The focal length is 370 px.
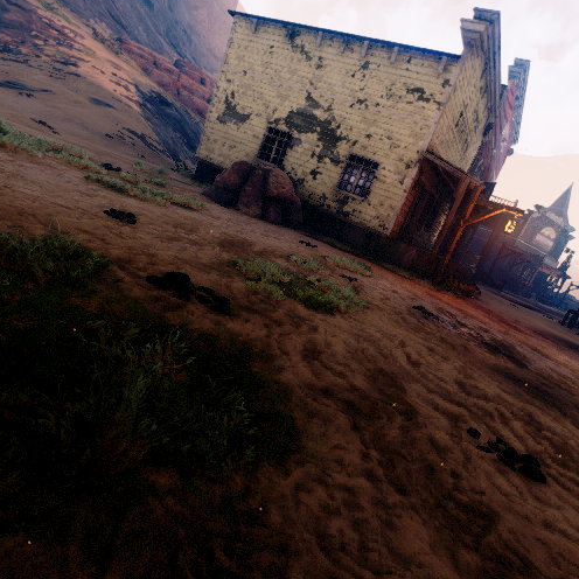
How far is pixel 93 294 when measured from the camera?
2.69 meters

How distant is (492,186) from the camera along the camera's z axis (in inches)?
1067

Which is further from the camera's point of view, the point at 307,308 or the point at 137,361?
the point at 307,308

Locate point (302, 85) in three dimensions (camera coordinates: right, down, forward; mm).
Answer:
(587, -8093, 15117)

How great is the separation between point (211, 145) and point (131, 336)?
55.4ft

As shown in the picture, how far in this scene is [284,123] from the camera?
15.6m

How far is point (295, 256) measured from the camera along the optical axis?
7.94 metres

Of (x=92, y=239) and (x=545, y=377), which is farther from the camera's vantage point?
(x=545, y=377)

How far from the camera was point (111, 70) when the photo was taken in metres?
27.9

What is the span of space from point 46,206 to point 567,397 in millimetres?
7072

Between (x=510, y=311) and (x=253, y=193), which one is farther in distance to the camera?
(x=510, y=311)

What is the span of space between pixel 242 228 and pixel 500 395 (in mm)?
6845

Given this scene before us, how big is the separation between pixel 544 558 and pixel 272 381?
1762 mm

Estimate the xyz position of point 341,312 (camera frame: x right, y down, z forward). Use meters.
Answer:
(0.73, 0.32, 5.13)

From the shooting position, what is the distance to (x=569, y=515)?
84.7 inches

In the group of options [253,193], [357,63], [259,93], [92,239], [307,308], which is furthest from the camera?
[259,93]

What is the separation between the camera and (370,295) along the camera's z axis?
22.8 feet

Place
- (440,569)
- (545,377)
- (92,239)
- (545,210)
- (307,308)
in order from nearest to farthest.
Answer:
(440,569)
(92,239)
(307,308)
(545,377)
(545,210)

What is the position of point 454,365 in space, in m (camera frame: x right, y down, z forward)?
(2.03, 0.94, 4.40)

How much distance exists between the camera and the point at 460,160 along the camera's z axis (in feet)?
59.9

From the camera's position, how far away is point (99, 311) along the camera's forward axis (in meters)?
2.53

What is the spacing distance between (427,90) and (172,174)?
35.1ft

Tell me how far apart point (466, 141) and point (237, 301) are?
1786 cm
